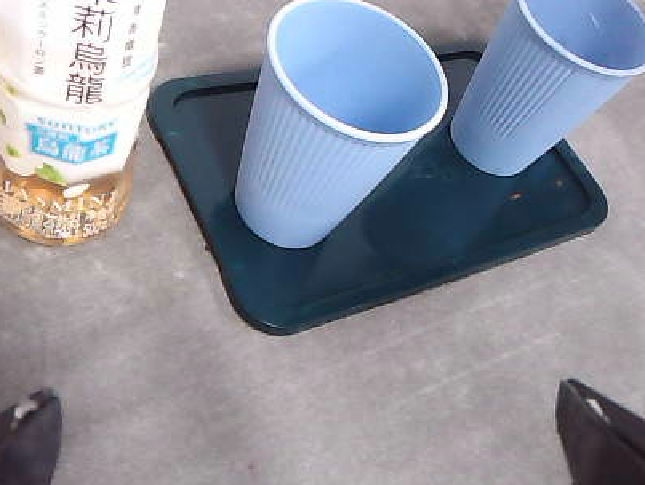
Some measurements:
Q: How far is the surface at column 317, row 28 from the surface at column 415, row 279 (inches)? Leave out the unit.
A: 5.8
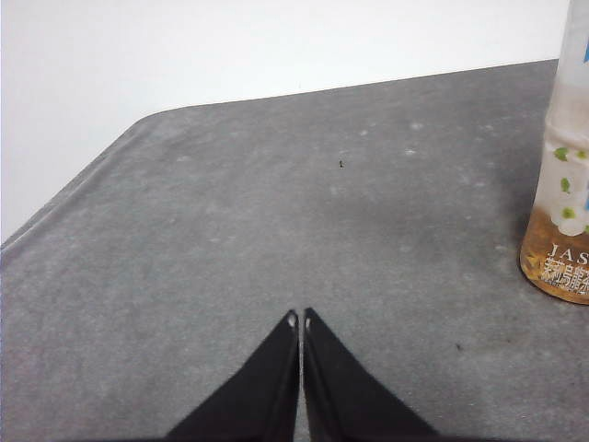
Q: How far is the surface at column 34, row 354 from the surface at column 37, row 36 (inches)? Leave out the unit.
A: 23.2
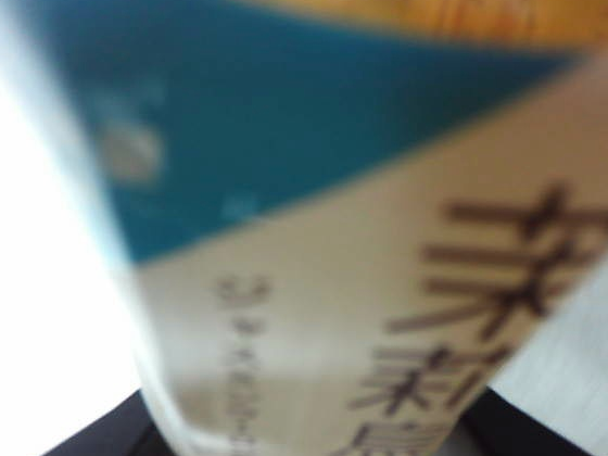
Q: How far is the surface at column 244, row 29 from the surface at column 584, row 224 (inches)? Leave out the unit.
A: 2.8
